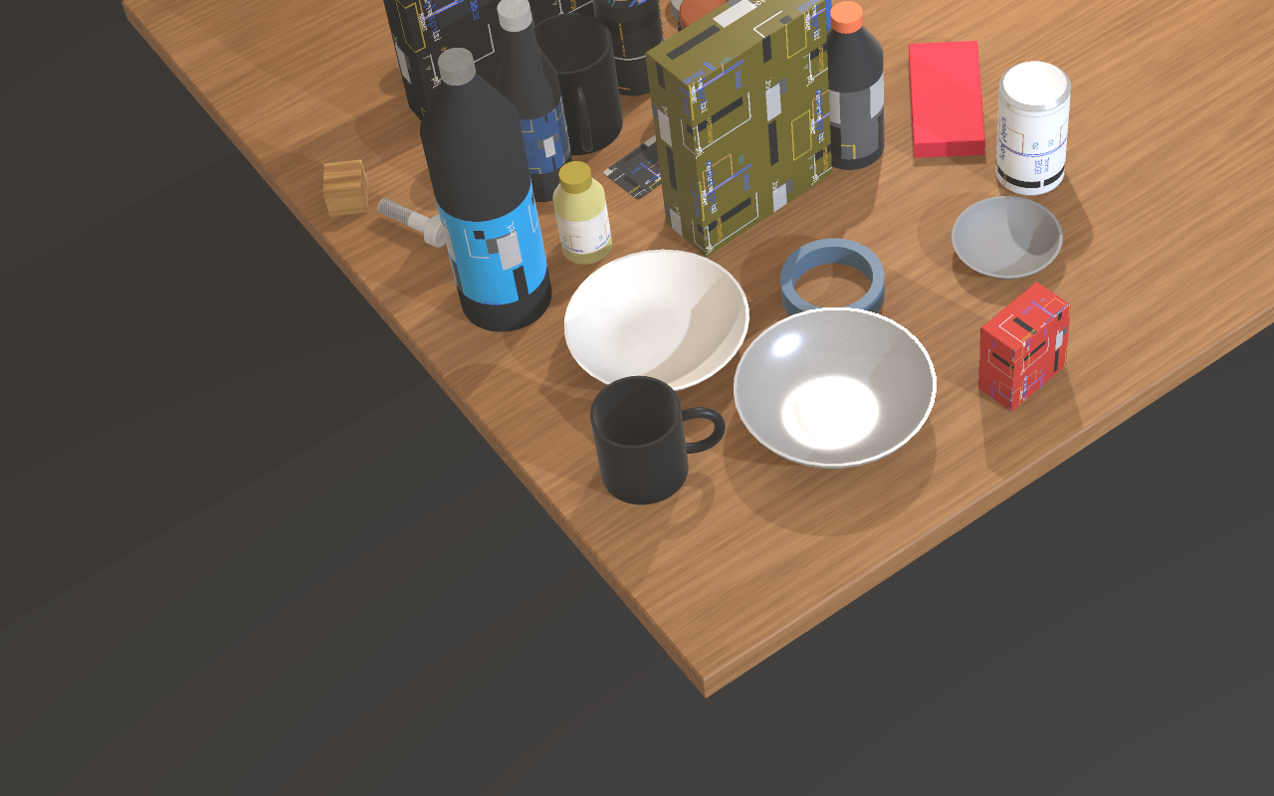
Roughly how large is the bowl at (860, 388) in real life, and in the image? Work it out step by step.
True size ≈ 18.0 cm
Edge pixels: (734, 388), (936, 388)
Apparent size = 936 - 734 = 202 px
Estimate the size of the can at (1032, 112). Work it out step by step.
True size ≈ 13.0 cm
Edge pixels: (1026, 194), (1037, 62)
Apparent size = √((1037 - 1026)² + (194 - 62)²) = 132 px
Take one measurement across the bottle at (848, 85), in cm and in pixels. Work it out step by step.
True size ≈ 5.3 cm
Edge pixels: (829, 86), (883, 84)
Apparent size = √((883 - 829)² + (86 - 84)²) = 54 px
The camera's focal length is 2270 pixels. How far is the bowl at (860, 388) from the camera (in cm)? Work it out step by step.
Depth = focal length × true size / apparent size = 2270 × 18.0 / 202 = 202.3 cm
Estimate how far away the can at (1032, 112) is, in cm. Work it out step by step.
Depth = focal length × true size / apparent size = 2270 × 13.0 / 132 = 223.6 cm
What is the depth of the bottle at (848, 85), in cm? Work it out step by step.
Depth = focal length × true size / apparent size = 2270 × 5.3 / 54 = 222.8 cm
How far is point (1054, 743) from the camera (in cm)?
254.2
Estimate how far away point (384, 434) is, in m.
2.90
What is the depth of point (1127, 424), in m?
2.80
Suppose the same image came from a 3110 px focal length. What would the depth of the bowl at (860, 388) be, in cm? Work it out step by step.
Depth = focal length × true size / apparent size = 3110 × 18.0 / 202 = 277.1 cm
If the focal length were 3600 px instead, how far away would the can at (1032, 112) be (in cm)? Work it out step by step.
Depth = focal length × true size / apparent size = 3600 × 13.0 / 132 = 354.5 cm
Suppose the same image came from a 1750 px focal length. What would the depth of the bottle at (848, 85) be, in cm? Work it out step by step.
Depth = focal length × true size / apparent size = 1750 × 5.3 / 54 = 171.8 cm
